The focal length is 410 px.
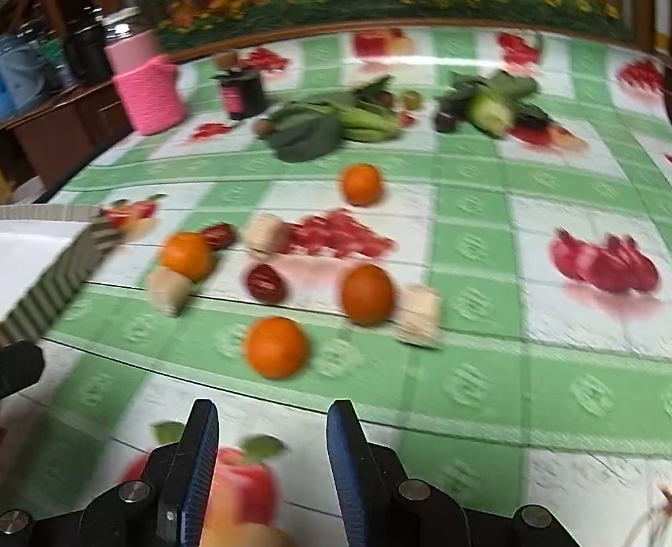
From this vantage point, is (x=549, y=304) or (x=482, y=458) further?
(x=549, y=304)

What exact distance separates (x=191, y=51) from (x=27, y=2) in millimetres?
1082

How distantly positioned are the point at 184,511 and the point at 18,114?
184.4cm

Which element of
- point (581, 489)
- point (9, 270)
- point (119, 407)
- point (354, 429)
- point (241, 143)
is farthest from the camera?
point (241, 143)

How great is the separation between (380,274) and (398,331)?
0.032m

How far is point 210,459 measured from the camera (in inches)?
3.63

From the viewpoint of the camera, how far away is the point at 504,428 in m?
0.165

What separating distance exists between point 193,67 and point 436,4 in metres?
0.855

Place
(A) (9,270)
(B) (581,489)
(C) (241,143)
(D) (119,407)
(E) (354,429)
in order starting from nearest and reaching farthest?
1. (E) (354,429)
2. (B) (581,489)
3. (D) (119,407)
4. (A) (9,270)
5. (C) (241,143)

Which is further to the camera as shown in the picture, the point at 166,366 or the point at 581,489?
the point at 166,366

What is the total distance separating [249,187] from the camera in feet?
1.140

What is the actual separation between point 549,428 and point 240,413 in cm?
14.7

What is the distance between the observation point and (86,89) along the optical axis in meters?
1.211

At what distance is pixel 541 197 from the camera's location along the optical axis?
0.964ft

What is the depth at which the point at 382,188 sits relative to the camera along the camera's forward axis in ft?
0.967

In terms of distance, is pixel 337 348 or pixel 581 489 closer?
pixel 581 489

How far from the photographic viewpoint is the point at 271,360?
0.187m

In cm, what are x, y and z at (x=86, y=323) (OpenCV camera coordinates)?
(-17.1, 3.2, 24.3)

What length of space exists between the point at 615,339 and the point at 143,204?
395mm

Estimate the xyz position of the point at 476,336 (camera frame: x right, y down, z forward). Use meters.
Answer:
(0.075, 0.032, 0.206)

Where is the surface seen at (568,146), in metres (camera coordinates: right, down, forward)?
(0.243, -0.133, 0.360)

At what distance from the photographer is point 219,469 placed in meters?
0.161

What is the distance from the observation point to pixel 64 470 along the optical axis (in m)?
0.159
